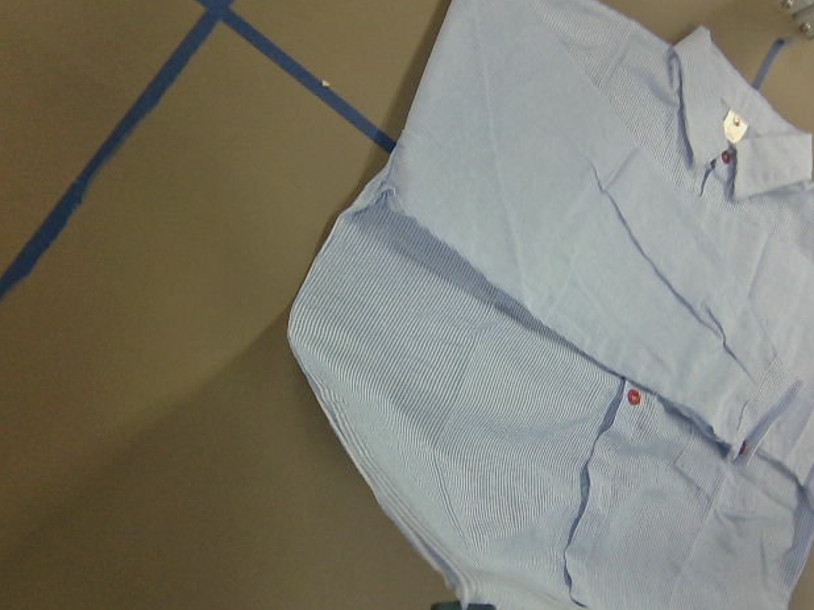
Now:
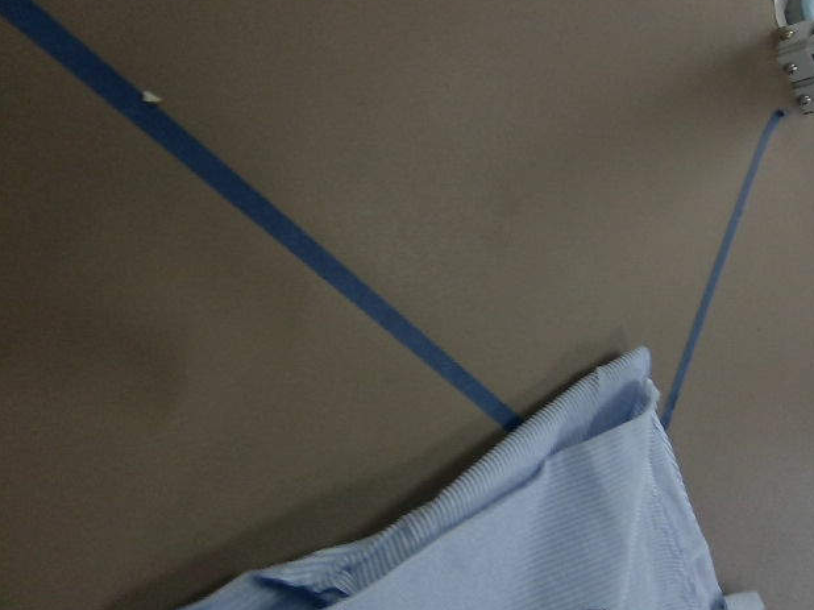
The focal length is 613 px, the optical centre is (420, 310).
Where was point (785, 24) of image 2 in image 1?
out of view
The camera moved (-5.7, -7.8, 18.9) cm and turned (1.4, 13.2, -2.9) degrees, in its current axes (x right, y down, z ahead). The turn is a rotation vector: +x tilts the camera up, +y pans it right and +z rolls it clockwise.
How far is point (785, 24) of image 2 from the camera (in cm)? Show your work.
In image 1: out of view, so can't triangulate
Depth by eye ≈ 45.7 cm
